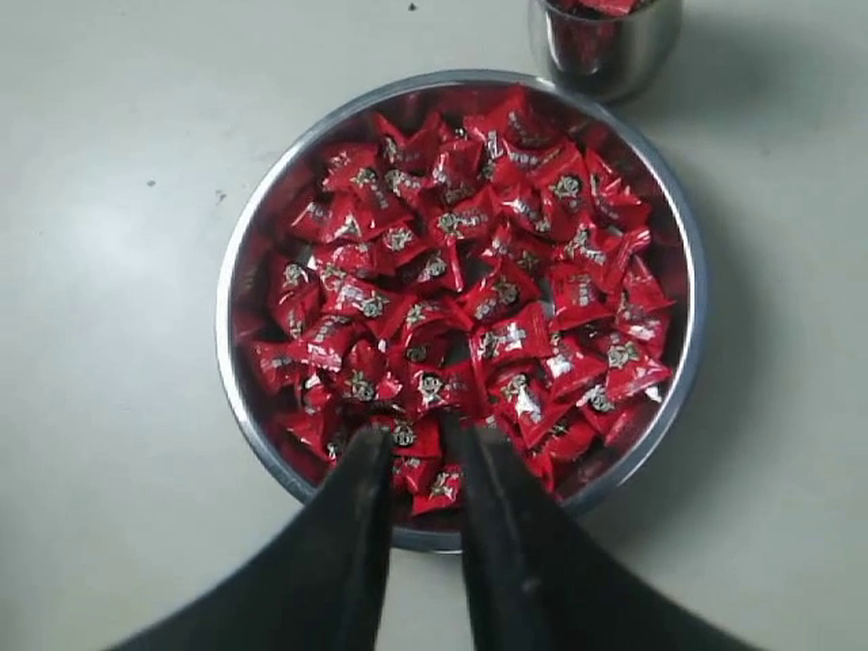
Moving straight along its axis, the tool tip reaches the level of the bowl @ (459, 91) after 26 cm.
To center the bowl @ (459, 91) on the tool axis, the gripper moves 2 cm right and 5 cm up.
